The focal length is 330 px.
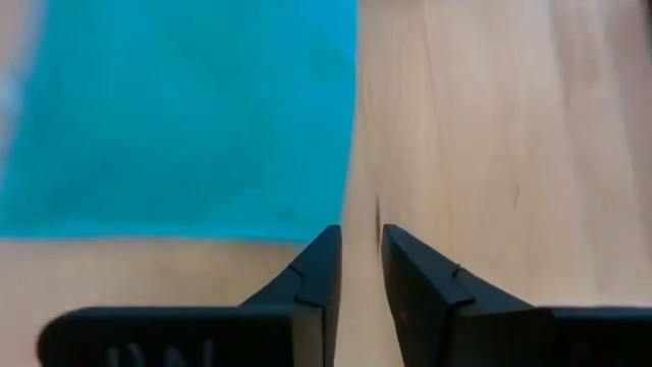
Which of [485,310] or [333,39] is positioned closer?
[485,310]

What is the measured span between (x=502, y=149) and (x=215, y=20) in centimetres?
17.0

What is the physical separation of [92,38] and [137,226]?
0.086 metres

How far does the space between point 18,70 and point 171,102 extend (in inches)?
2.36

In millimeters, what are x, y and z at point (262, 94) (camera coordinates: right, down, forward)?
(-32, -45, 160)

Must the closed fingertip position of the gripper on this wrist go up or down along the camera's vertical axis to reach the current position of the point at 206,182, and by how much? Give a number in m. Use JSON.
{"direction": "up", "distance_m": 0.021}

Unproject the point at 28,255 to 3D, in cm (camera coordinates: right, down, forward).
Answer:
(-11.9, 2.7, 12.9)

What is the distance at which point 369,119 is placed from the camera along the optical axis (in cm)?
17.3

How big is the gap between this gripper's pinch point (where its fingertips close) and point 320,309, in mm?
54

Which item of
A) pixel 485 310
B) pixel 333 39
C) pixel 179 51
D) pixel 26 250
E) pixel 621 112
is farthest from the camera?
pixel 621 112

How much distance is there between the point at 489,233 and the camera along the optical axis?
0.597 ft

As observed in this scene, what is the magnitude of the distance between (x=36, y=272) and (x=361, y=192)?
14.0cm

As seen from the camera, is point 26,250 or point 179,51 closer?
point 26,250

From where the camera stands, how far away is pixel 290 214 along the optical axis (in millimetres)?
156

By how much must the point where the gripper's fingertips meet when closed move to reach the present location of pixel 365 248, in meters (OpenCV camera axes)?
(0.008, 0.011, 0.054)

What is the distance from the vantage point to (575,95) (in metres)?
0.212

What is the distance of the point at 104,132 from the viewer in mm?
141

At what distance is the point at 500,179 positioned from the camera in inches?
7.42

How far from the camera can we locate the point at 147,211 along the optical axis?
14.1cm

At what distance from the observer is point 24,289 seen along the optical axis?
12.7cm

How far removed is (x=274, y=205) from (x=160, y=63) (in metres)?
0.083

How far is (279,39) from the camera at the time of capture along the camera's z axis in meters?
0.166

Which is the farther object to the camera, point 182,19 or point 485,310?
point 182,19

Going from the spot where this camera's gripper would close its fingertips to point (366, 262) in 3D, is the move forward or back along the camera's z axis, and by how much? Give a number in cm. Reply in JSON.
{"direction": "forward", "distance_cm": 5.3}

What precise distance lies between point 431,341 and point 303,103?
0.128 metres

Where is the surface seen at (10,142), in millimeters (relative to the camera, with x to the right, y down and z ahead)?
(-129, -18, 132)

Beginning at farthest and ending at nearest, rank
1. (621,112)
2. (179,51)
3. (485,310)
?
(621,112) > (179,51) > (485,310)
